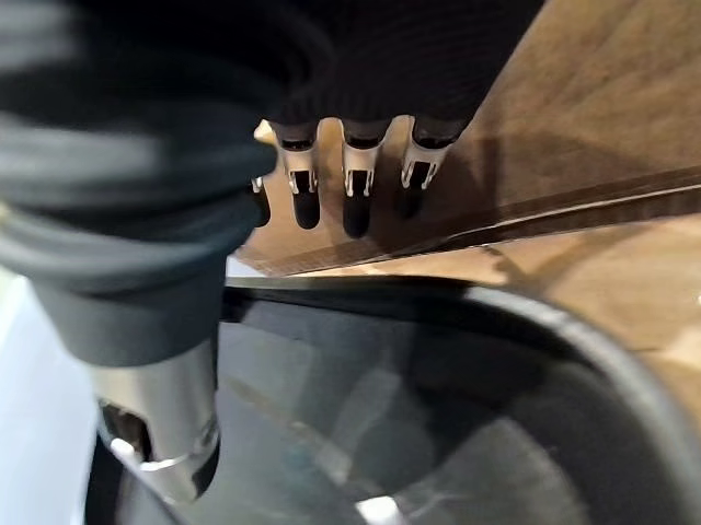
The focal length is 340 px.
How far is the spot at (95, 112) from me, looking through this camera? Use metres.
0.040
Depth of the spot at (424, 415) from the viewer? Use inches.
4.2
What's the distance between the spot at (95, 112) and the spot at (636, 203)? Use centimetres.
12.3
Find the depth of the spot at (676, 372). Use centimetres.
7.5
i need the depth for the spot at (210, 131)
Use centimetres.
4.8
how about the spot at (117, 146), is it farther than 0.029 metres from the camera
yes
